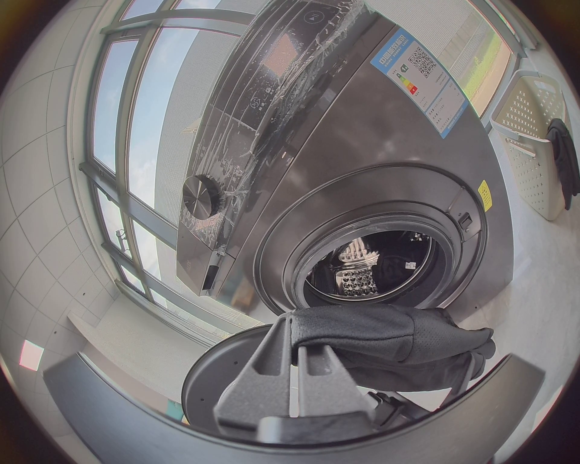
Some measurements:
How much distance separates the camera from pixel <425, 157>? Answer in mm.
About 127 millimetres.

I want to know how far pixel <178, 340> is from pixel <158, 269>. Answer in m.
About 1.664 metres.

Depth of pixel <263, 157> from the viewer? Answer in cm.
Roughly 15.2 centimetres.

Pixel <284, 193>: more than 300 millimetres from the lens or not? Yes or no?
no

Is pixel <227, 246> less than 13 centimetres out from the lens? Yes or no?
no

